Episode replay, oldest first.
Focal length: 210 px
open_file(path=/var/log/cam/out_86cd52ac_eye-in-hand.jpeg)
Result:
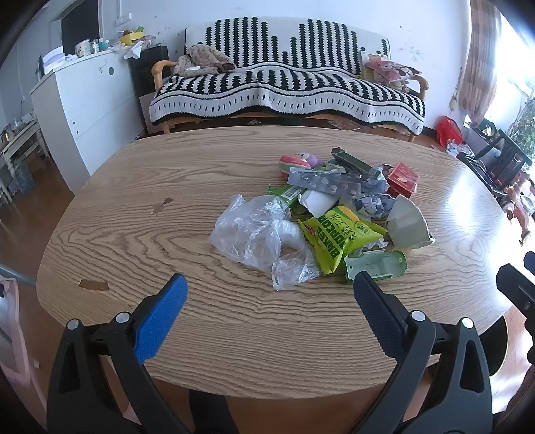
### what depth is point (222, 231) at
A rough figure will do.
23 cm

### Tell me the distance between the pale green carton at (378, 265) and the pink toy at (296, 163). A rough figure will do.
19 cm

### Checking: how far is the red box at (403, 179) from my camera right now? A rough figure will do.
32 cm

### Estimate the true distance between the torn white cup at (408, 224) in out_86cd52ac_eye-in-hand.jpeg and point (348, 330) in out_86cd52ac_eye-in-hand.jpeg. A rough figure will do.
15 cm

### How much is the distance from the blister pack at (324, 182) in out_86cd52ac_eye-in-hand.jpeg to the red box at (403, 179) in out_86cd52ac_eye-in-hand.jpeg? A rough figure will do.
18 cm

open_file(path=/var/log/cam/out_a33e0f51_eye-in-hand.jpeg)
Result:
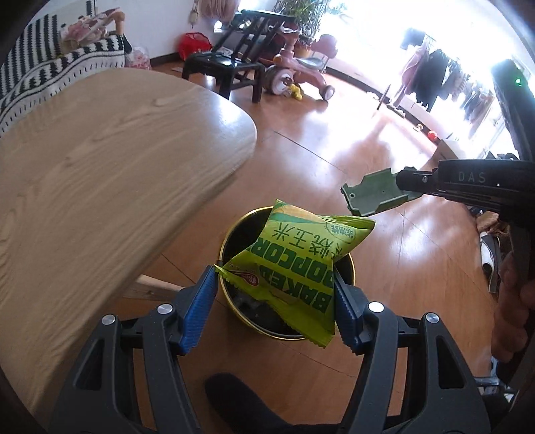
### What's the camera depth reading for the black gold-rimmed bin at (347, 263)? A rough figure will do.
38 cm

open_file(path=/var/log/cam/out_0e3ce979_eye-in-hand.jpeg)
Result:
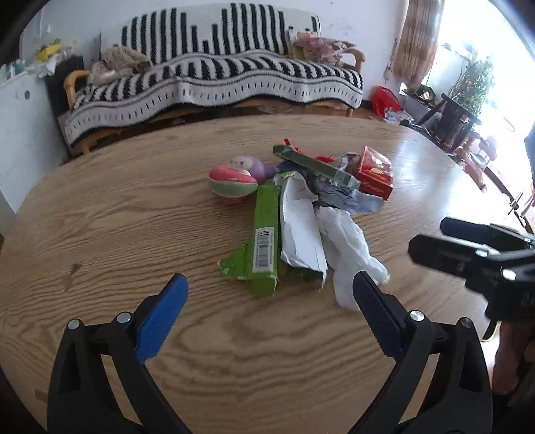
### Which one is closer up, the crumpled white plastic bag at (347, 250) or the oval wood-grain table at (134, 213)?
the crumpled white plastic bag

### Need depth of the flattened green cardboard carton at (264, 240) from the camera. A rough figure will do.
17 cm

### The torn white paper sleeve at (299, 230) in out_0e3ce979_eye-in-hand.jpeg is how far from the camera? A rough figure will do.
18 cm

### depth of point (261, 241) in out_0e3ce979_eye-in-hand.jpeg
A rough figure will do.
17 cm

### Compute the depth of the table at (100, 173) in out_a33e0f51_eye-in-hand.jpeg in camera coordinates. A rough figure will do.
13 cm

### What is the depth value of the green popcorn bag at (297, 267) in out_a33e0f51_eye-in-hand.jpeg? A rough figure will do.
10 cm

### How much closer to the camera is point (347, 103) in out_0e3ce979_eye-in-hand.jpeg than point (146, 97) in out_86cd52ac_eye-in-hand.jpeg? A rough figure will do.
20 cm

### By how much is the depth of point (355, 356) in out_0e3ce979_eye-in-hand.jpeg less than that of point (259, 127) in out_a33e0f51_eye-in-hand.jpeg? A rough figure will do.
90 cm

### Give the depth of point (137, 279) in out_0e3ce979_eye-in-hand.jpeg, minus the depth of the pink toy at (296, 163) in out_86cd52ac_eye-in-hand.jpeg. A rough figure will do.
-15 cm

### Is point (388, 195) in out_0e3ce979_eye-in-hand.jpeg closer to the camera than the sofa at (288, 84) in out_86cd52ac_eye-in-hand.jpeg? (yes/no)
yes

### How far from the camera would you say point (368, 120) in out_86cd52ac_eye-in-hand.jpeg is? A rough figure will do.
96 cm

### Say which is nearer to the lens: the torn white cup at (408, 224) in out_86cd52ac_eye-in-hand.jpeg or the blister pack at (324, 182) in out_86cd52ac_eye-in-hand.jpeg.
the torn white cup

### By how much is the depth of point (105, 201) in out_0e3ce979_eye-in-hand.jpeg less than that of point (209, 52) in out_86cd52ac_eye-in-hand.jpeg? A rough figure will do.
82 cm

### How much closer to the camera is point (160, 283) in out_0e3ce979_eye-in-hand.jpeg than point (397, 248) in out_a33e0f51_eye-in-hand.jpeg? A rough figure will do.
63 cm

